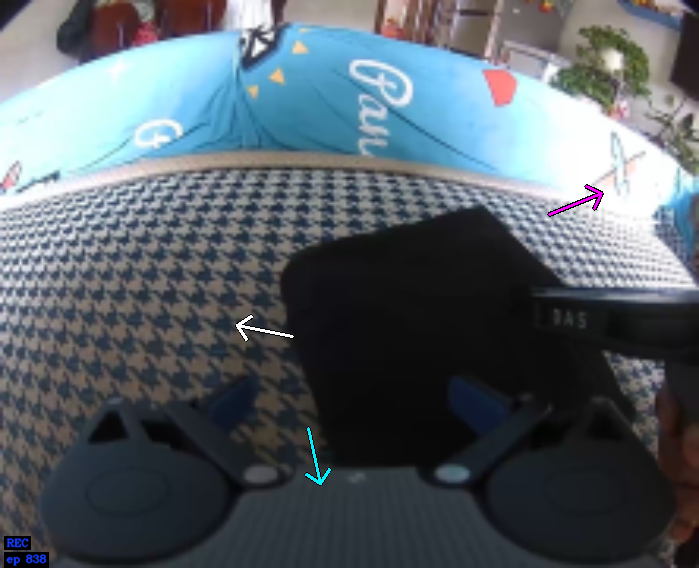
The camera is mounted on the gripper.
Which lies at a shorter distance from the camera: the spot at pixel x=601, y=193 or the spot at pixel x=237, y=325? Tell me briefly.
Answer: Going with the spot at pixel x=237, y=325.
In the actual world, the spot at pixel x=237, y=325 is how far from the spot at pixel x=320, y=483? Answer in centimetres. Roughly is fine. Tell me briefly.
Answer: About 17 centimeters.
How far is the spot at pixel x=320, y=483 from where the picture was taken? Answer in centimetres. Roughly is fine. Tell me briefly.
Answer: Approximately 6 centimeters.
